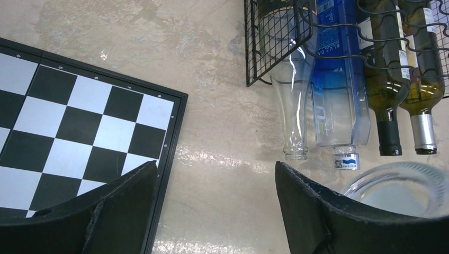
[request] How much space is there between your fingertips and the wine bottle seen at column 380, row 26?
[reply] 38.1cm
[request] Can you confirm the rack seen at column 261, row 63 lies to the right of the end effector?
[reply] yes
[request] Along the line the hand is pointing, how far ahead of the fingertips does the rack seen at column 261, row 63 lie?
[reply] 19.1cm
